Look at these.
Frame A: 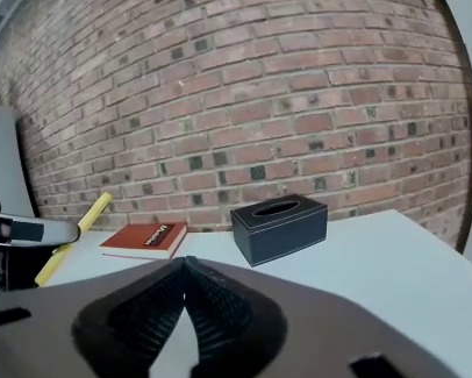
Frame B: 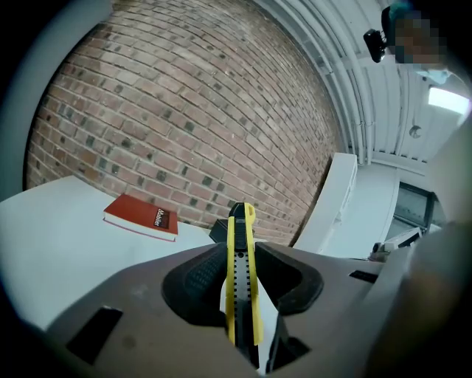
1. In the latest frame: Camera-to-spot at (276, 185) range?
Approx. 73.6 cm
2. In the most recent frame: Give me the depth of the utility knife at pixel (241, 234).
Approx. 10.9 cm
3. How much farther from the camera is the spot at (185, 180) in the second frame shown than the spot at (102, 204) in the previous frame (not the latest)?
26.6 cm
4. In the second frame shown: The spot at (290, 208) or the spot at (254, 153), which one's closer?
The spot at (254, 153)
